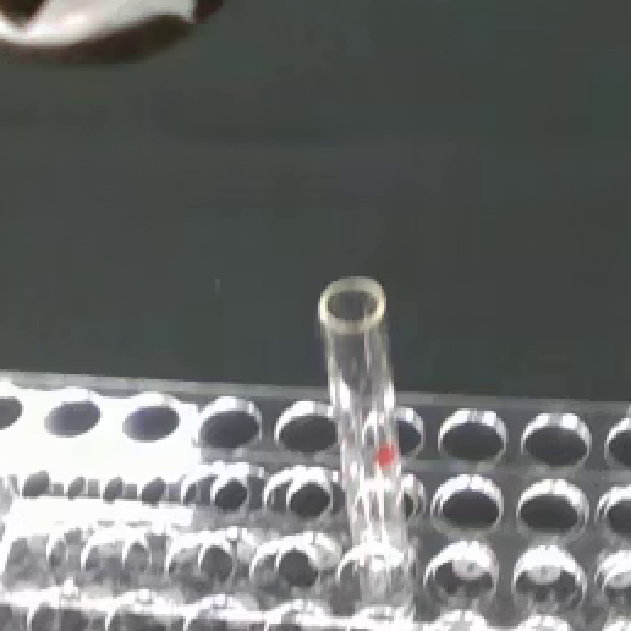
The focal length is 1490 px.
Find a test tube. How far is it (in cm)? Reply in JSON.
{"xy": [353, 311], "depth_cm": 36.8}
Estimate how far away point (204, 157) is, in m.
0.614
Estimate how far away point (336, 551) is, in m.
0.452
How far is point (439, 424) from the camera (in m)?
0.456
